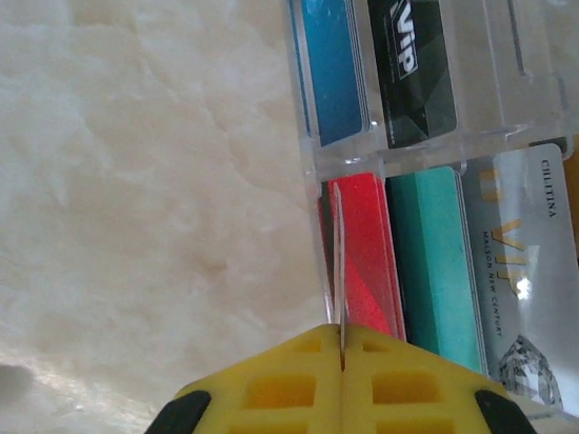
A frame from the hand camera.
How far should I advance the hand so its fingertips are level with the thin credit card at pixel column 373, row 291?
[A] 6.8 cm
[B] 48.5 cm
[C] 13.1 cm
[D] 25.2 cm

[A] 6.8 cm

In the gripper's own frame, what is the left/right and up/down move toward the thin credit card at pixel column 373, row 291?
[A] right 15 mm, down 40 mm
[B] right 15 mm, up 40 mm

[A] right 15 mm, down 40 mm

